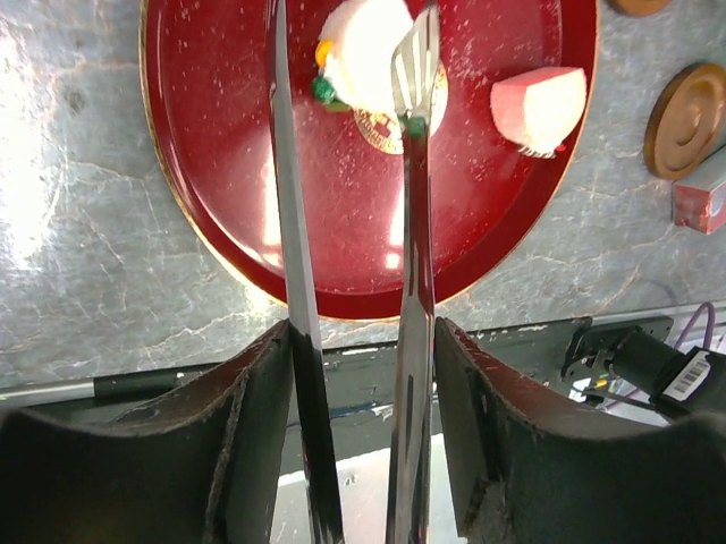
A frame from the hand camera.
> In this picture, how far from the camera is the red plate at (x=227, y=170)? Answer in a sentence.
The picture puts the red plate at (x=227, y=170) at a depth of 252 mm.
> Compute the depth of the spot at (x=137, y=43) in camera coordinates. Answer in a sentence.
The spot at (x=137, y=43) lies at roughly 212 mm from the camera.
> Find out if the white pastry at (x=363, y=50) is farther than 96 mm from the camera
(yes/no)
Yes
